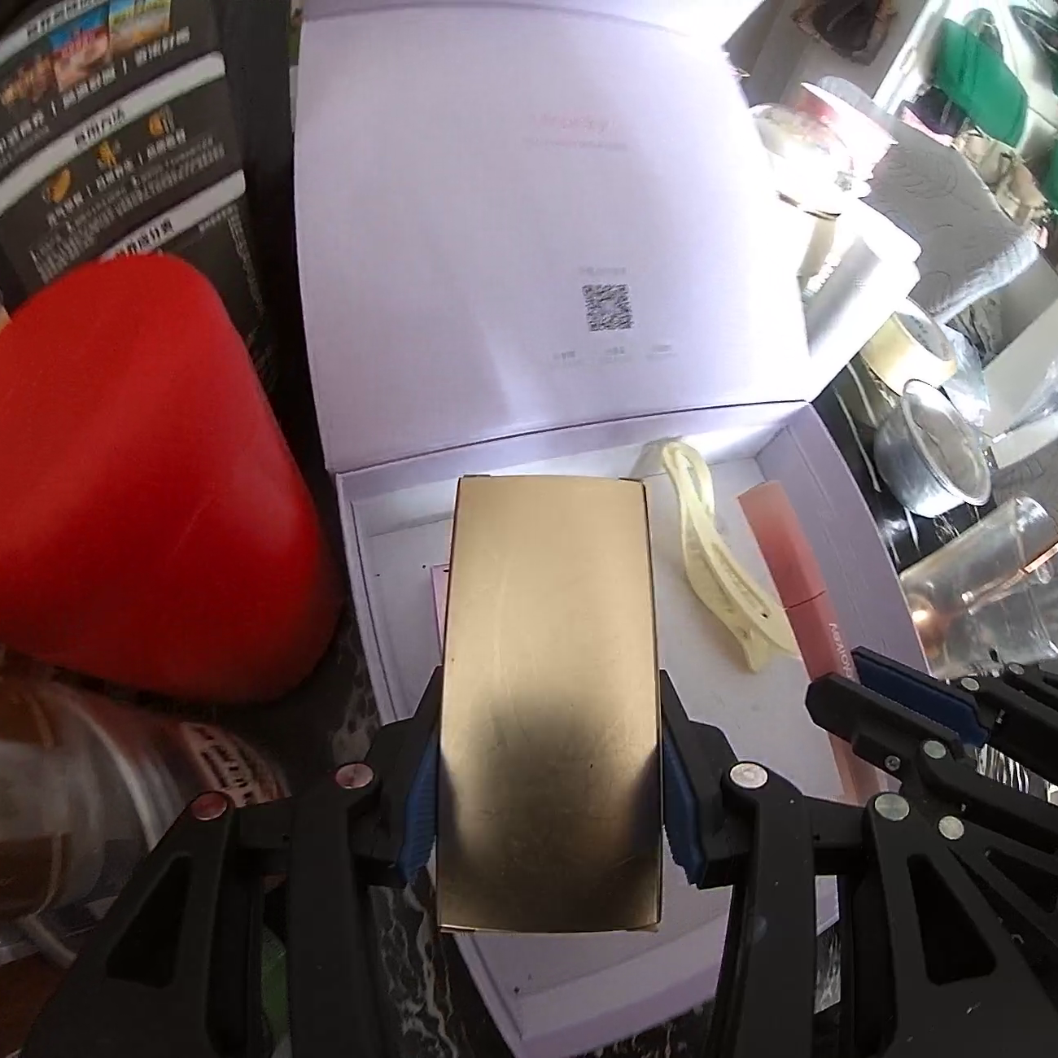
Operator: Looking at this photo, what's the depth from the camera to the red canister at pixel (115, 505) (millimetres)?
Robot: 63 mm
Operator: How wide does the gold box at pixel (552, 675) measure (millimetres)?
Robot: 44 mm
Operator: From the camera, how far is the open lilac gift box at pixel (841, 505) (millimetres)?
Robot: 217 mm
